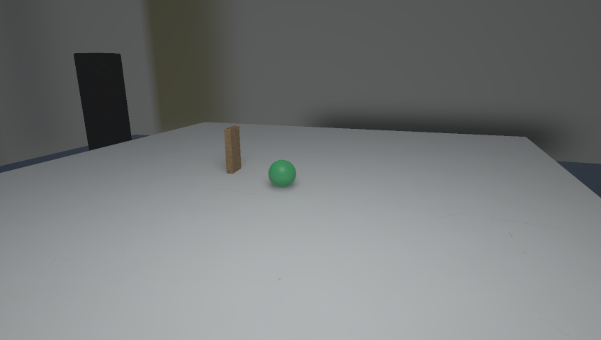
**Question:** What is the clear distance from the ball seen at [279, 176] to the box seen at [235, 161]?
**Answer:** approx. 9.6 centimeters

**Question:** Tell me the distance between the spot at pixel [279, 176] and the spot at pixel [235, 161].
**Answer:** approx. 13.8 centimeters

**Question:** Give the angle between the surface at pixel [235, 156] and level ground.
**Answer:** approx. 90 deg

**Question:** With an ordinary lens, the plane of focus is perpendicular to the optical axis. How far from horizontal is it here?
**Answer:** approx. 74 deg

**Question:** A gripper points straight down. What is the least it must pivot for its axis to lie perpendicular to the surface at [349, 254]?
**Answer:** approx. 0 deg

